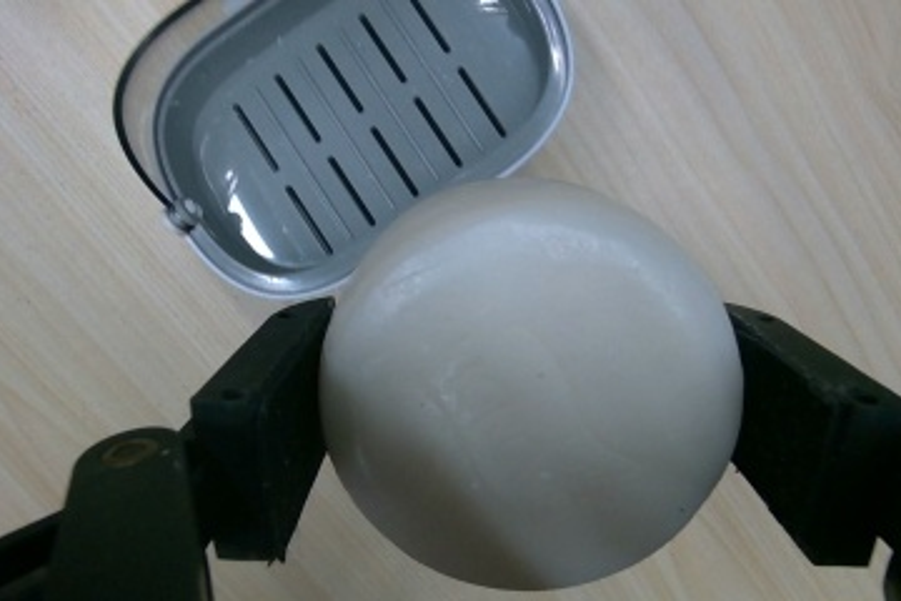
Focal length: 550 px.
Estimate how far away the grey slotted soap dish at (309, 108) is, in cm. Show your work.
Physical size ≈ 15.3 cm
Edges: (126, 148), (534, 148)
Apparent size = 534 − 126 = 408 px
Depth = focal length × physical size / apparent size = 550 × 15.3 / 408 = 20.6 cm
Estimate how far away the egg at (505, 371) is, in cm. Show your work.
Physical size ≈ 6.1 cm
Edges: (363, 264), (693, 512)
Apparent size = √((693 − 363)² + (512 − 264)²) = 413 px
Depth = focal length × physical size / apparent size = 550 × 6.1 / 413 = 8.1 cm
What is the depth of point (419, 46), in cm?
19.7
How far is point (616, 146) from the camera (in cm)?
21.0
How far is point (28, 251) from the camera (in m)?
0.206
